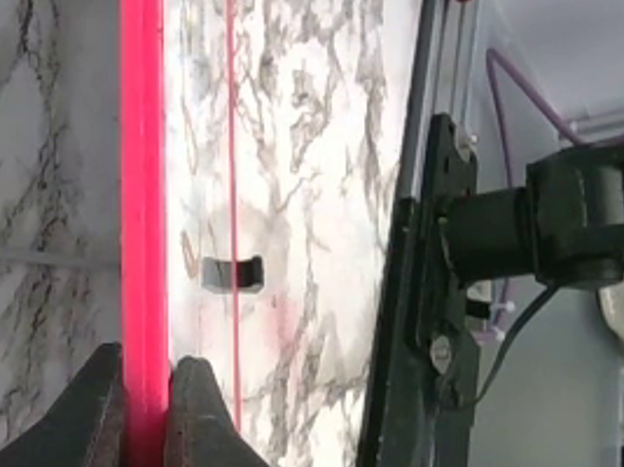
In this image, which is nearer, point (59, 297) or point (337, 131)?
point (59, 297)

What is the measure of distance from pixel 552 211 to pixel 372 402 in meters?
0.17

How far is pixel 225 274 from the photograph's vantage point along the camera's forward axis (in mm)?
448

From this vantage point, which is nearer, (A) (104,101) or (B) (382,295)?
(A) (104,101)

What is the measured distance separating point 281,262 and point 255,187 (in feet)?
0.14

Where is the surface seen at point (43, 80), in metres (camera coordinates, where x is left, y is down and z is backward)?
(0.109, -0.062, -0.362)

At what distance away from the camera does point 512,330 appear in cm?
77.2

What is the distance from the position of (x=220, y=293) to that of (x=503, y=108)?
0.48 metres

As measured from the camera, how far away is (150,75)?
0.13 meters

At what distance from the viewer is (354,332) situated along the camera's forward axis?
55.9cm

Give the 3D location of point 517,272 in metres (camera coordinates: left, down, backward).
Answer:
(-0.138, 0.027, -0.646)

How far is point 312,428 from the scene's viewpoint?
500mm

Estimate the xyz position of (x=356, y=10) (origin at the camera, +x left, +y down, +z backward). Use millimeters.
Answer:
(-28, -149, -628)

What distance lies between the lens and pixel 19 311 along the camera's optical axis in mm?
333

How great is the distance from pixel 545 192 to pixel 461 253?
75 mm

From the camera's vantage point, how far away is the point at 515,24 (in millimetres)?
912

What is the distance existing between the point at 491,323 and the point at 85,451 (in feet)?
2.20

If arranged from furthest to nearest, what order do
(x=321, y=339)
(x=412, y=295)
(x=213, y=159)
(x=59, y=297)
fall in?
(x=412, y=295) → (x=321, y=339) → (x=213, y=159) → (x=59, y=297)

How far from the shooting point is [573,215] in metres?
0.59

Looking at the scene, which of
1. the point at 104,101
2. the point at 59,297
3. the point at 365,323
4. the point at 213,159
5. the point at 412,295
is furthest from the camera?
the point at 412,295

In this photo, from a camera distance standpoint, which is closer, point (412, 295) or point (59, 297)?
point (59, 297)

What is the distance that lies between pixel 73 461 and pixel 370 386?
48.1 cm

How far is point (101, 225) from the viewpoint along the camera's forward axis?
0.38 metres
